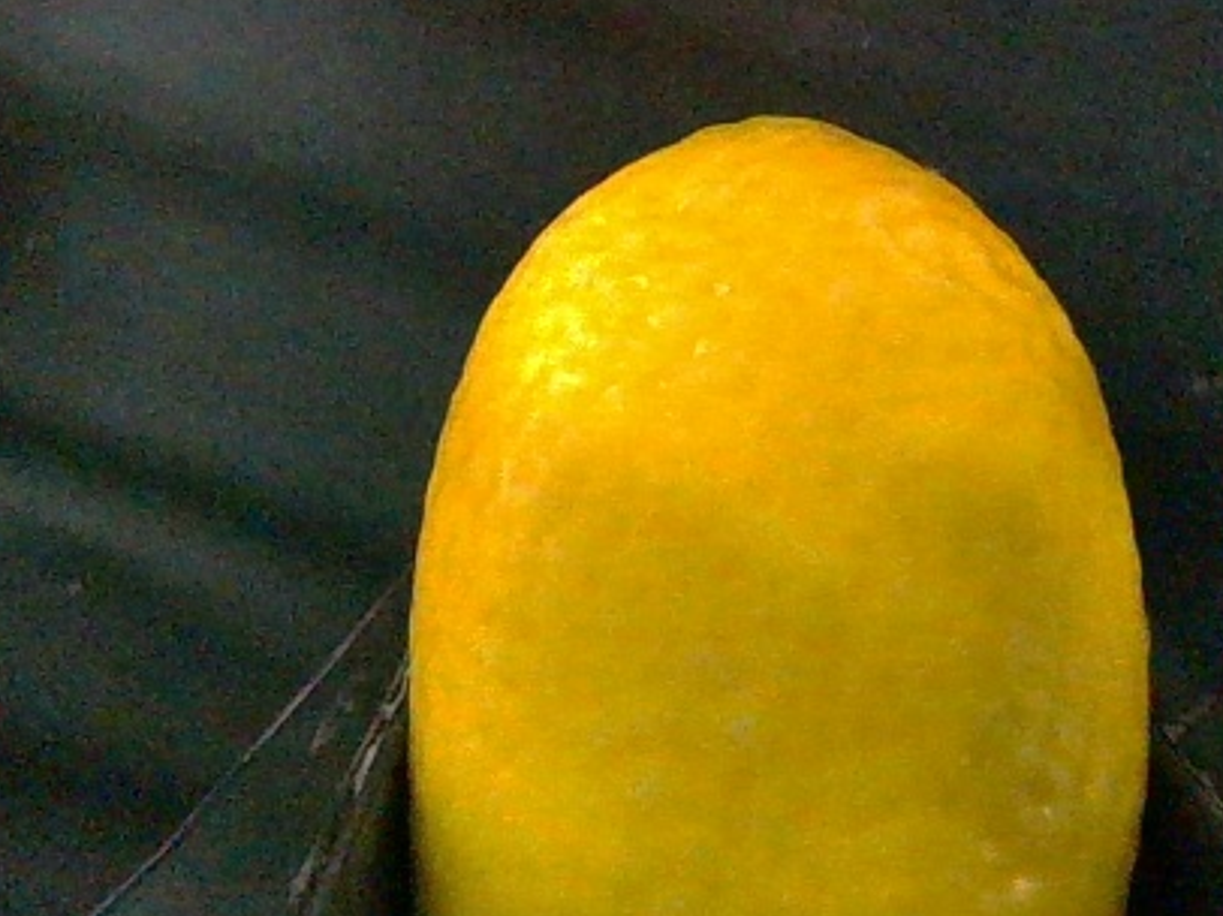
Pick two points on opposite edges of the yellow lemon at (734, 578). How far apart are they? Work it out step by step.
Actual size ≈ 4.5 cm
Endpoints: (414, 578), (1140, 578)
Size in pixels = 1140 - 414 = 726 px
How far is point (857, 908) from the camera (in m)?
0.06
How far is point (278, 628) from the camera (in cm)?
14.0
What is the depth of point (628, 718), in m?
0.07
